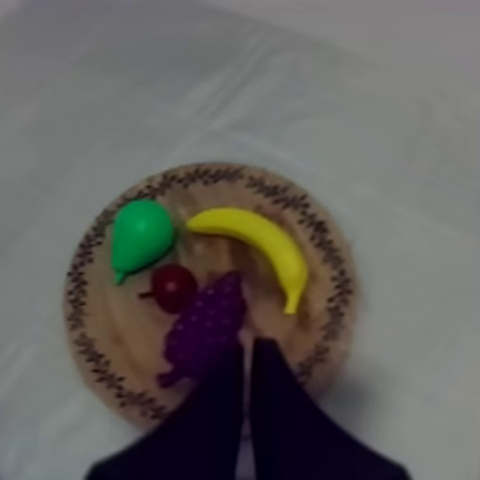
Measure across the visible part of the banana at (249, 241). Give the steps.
True span ≈ 12.2 cm
Edges: (212, 209), (303, 287)
Span in the image = √((303 − 212)² + (287 − 209)²) = 120 px
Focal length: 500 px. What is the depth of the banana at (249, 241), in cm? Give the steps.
Distance = focal length × true span / span in the image = 500 × 12.2 / 120 = 50.8 cm
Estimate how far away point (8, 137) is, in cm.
62.1
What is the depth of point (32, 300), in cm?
51.2
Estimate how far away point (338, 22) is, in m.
0.62
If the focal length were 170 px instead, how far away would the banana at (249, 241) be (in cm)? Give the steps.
Distance = focal length × true span / span in the image = 170 × 12.2 / 120 = 17.3 cm
